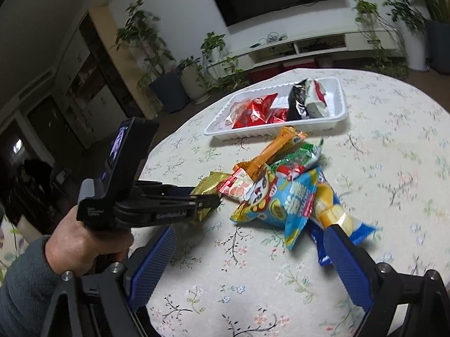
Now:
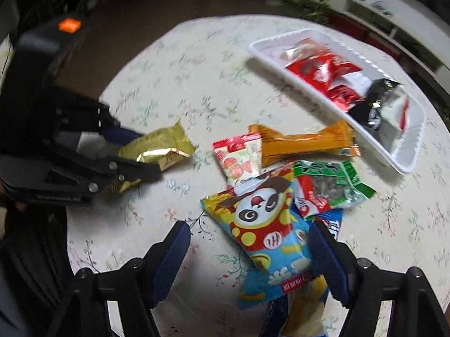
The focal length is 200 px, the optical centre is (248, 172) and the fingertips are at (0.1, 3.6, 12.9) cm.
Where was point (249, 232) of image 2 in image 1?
[261, 202]
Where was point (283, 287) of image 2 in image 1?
[302, 214]
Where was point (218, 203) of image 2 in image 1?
[240, 211]
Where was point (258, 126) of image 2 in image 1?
[238, 164]
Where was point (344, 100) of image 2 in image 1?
[280, 118]
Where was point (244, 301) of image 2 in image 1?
[291, 245]
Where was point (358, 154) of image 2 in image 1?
[307, 136]
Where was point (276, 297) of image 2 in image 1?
[305, 224]
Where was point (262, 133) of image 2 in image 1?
[242, 166]
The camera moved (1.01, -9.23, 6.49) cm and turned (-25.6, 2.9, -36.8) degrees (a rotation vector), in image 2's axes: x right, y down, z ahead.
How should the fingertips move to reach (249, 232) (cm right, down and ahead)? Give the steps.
In image 1: (261, 202)
Lens distortion: small
With the camera's turn undone = (261, 202) rotated by (25.6, -2.9, 36.8) degrees = (259, 116)
Shift in y = 116 - 232 = -116 px
Pixels from centre = 116 - 172 = -56 px
Depth = (focal length * move down - pixels from centre * move ahead) / shift = (200 * (-9.23) - (-56) * 6.49) / (-116) = (-1846 - (-363.44)) / (-116) = -1482.56 / (-116) = 12.8 cm
Right of the camera ≈ 0.0 cm
Down from the camera ≈ 4.0 cm
From the fingertips = (right, down, depth) - fingertips = (0.0, 4.0, 12.8) - (0.1, 3.6, 12.9) = (-0.1, 0.4, -0.1) cm
Would the fingertips close on that exact spot? yes
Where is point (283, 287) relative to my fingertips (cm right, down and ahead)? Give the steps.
In image 1: (302, 214)
Lens distortion: too large to triangulate
Depth ≈ 11.0 cm
Right of the camera ≈ 2.2 cm
Down from the camera ≈ 7.3 cm
From the fingertips = (right, down, depth) - fingertips = (2.2, 7.3, 11.0) - (0.1, 3.6, 12.9) = (2.1, 3.7, -1.9) cm
Would the fingertips close on that exact spot? no
